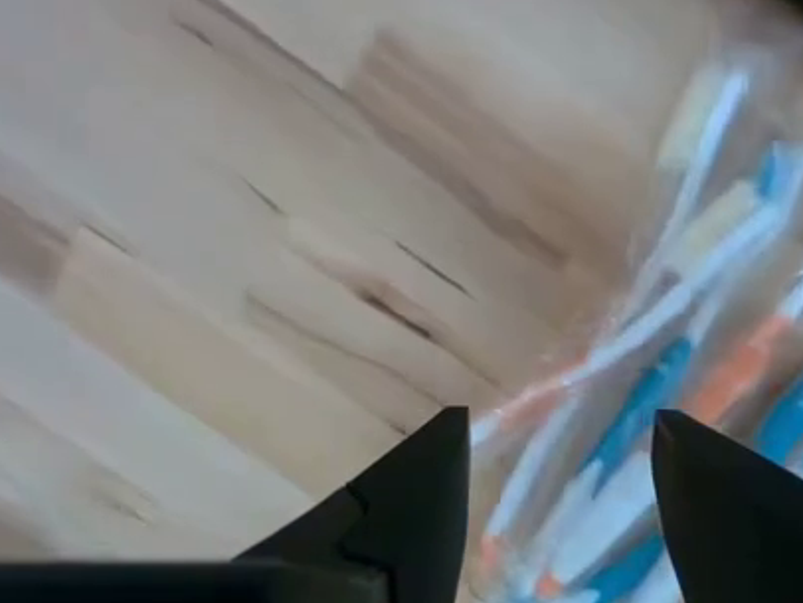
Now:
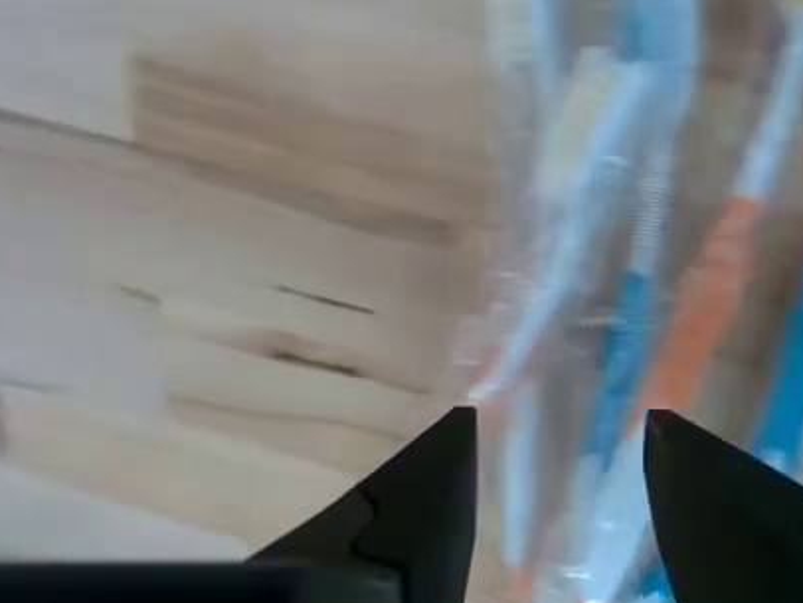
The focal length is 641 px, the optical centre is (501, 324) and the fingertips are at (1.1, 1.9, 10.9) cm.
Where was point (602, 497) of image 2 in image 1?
[600, 490]
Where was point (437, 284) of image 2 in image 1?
[532, 293]
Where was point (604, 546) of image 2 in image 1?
[585, 532]
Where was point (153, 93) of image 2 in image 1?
[381, 64]
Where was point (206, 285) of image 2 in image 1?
[337, 220]
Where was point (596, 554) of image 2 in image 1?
[574, 538]
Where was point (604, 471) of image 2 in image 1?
[607, 474]
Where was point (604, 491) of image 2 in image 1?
[604, 486]
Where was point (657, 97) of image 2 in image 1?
[764, 233]
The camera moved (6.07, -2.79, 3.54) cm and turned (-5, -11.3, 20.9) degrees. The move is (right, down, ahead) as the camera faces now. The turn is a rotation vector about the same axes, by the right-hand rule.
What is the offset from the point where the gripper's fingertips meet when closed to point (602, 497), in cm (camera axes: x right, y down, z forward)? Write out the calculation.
In image 1: (600, 490)
Lens distortion: small
With the camera's turn undone = (600, 490) rotated by (5, 11.3, -20.9) degrees = (776, 369)
Shift in x = 776 - 602 = 174 px
Pixels from centre = 776 - 501 = 275 px
Depth = (focal length * move right - pixels from centre * move ahead) / shift = (641 * 6.07 - 275 * 3.54) / 174 = (3890.87 - 973.5) / 174 = 2917.37 / 174 = 16.8 cm
Right of the camera = (x - centre x) * depth / focal length = (602 - 501) * 16.8 / 641 = 2.6 cm
Down from the camera = (y - centre y) * depth / focal length = (497 - 324) * 16.8 / 641 = 4.5 cm
Offset = (right, down, depth) - fingertips = (2.6, 4.5, 16.8) - (1.1, 1.9, 10.9) = (1.5, 2.6, 5.9) cm
Would closing now pinch that exact spot? no
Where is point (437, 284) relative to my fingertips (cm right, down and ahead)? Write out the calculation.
In image 1: (532, 293)
Lens distortion: small
With the camera's turn undone = (532, 293) rotated by (5, 11.3, -20.9) degrees = (636, 203)
Shift in x = 636 - 437 = 199 px
Pixels from centre = 636 - 501 = 135 px
Depth = (focal length * move right - pixels from centre * move ahead) / shift = (641 * 6.07 - 135 * 3.54) / 199 = (3890.87 - 477.9) / 199 = 3412.97 / 199 = 17.2 cm
Right of the camera = (x - centre x) * depth / focal length = (437 - 501) * 17.2 / 641 = -1.7 cm
Down from the camera = (y - centre y) * depth / focal length = (284 - 324) * 17.2 / 641 = -1.1 cm
Offset = (right, down, depth) - fingertips = (-1.7, -1.1, 17.2) - (1.1, 1.9, 10.9) = (-2.8, -3.0, 6.3) cm
Would closing now pinch that exact spot? no
